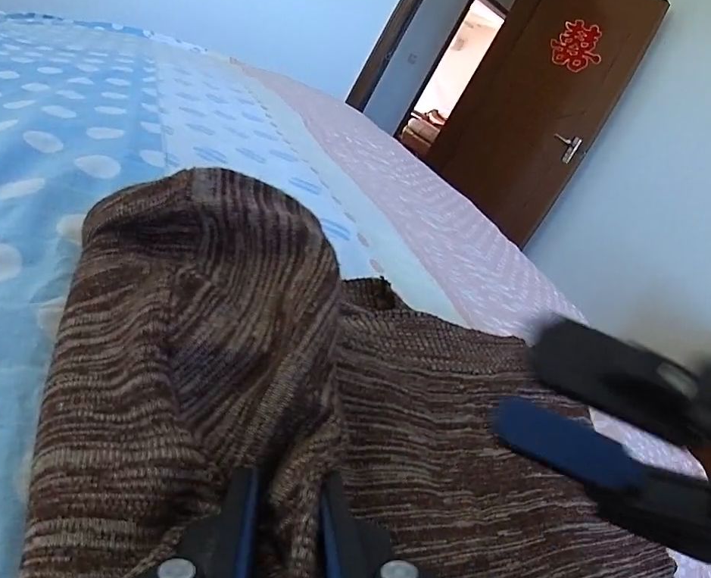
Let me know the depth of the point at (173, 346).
about 0.131 metres
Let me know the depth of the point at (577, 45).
about 2.104 metres
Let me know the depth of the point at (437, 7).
about 3.671 metres
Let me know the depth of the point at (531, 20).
about 2.349 metres
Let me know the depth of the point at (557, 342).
about 0.109 metres
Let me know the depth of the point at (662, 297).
about 1.746 metres
